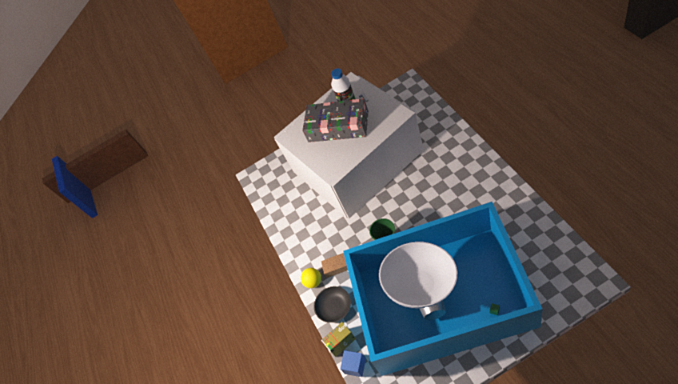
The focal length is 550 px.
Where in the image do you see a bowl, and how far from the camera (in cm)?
[418, 274], 138.3 cm

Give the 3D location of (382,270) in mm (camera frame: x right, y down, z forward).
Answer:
(108, 193, 1368)

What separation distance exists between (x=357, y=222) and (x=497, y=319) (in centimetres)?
52.2

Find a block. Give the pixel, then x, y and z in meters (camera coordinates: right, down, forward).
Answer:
(352, 363), at (0.034, 0.417, 1.345)

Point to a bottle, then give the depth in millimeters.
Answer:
[341,86], 1547 millimeters

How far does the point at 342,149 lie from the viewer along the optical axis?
155.0 centimetres

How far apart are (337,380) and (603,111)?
1.60m

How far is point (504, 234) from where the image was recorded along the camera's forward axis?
1342 mm

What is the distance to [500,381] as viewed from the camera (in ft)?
6.32

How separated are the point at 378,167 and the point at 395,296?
405 mm

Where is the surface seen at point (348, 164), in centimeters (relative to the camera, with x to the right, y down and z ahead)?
(2.5, -7.6, 151.5)

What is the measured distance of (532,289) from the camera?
1251 mm

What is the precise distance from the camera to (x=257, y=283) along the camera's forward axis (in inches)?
94.47

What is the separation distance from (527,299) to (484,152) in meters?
0.50

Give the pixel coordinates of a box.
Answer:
(336, 120)

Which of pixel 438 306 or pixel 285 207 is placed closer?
pixel 438 306

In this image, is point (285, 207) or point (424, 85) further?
point (424, 85)

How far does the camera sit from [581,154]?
231.7 centimetres

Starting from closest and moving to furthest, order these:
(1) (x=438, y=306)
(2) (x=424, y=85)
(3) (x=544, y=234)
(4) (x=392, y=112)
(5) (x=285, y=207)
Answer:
(1) (x=438, y=306), (3) (x=544, y=234), (4) (x=392, y=112), (5) (x=285, y=207), (2) (x=424, y=85)

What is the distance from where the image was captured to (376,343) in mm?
1371

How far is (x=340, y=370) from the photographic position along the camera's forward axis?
139.0cm
